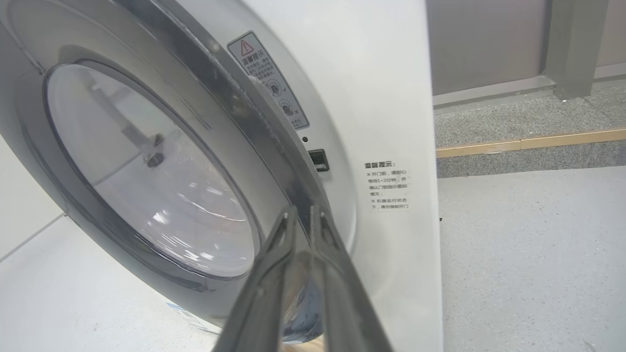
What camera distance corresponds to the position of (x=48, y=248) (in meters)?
1.422

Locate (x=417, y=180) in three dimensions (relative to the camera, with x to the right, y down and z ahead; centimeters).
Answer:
(7.6, 0.4, 19.3)

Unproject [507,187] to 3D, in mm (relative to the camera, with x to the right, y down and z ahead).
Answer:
(582, 35, 787)

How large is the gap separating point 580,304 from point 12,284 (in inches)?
87.35

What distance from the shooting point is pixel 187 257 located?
1.184 ft

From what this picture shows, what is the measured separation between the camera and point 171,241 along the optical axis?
368mm

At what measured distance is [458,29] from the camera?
0.906 metres

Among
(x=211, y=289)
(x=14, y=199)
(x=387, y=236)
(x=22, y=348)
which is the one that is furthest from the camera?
(x=14, y=199)

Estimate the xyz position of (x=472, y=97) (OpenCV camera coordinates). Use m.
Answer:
(0.594, -0.296, 0.981)

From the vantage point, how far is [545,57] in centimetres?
89.1

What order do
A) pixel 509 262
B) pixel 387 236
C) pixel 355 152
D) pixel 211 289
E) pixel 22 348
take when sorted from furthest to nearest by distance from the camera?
pixel 22 348 > pixel 509 262 > pixel 211 289 > pixel 387 236 > pixel 355 152

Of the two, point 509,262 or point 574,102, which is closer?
point 509,262

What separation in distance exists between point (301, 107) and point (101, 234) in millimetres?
375

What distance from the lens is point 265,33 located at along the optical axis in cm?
16.4

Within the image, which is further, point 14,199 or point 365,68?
point 14,199

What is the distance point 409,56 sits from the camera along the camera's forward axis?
0.489 feet

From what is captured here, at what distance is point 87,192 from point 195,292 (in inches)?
8.14

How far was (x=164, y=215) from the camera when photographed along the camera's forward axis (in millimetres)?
356

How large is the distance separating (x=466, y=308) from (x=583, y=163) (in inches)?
23.36

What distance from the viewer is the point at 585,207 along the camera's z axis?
0.652m

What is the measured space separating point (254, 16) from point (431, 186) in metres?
0.168

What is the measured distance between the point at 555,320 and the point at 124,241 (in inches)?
30.14
